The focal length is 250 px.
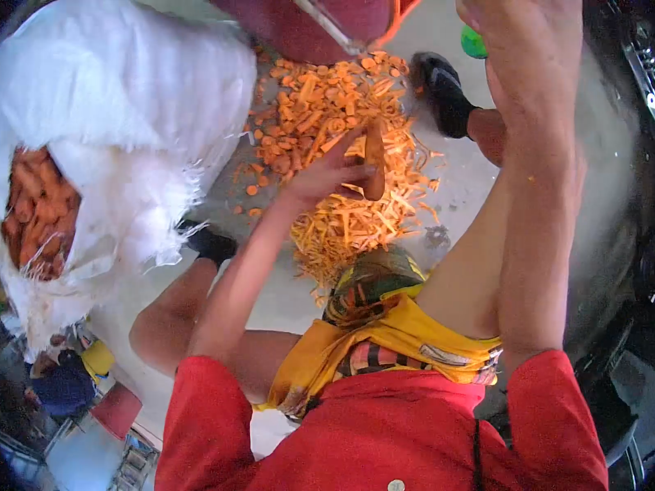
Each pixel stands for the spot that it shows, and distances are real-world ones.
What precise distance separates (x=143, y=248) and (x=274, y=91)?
1.796 feet

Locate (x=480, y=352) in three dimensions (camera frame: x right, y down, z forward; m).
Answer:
(0.219, 0.154, 0.291)

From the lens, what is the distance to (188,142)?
0.332 meters

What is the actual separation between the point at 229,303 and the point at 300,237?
0.464 meters

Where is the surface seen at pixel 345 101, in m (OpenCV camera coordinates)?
(0.045, -0.375, 0.581)

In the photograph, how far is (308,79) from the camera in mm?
581

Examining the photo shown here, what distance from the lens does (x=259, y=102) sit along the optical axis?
616 millimetres

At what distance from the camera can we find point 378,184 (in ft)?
1.178

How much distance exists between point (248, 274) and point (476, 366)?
35.6 cm

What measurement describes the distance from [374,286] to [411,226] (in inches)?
12.11

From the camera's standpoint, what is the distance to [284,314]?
0.859 m

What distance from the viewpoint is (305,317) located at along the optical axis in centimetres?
85.4

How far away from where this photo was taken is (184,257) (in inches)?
32.45

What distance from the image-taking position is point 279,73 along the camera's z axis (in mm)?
578

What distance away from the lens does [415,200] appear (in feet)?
2.220

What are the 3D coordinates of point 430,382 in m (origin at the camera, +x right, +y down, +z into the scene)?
(0.145, 0.195, 0.299)

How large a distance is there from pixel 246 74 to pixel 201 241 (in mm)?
556
